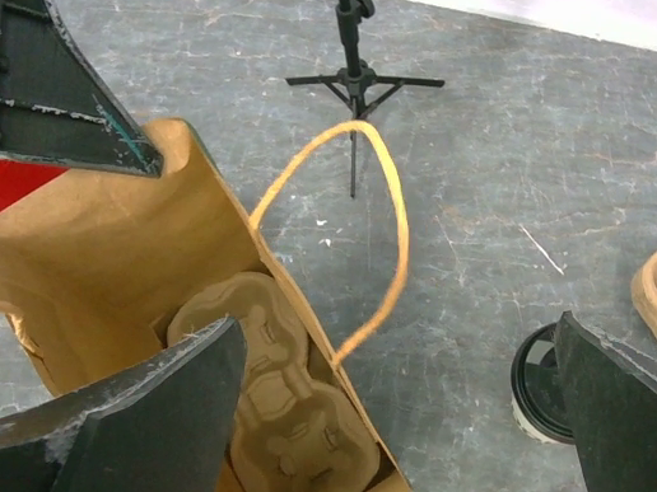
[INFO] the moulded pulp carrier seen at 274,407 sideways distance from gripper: left 10.3 cm
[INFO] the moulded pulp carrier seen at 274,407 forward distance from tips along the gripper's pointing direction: 10.9 cm
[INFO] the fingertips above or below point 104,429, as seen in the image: above
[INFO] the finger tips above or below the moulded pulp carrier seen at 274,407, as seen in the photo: above
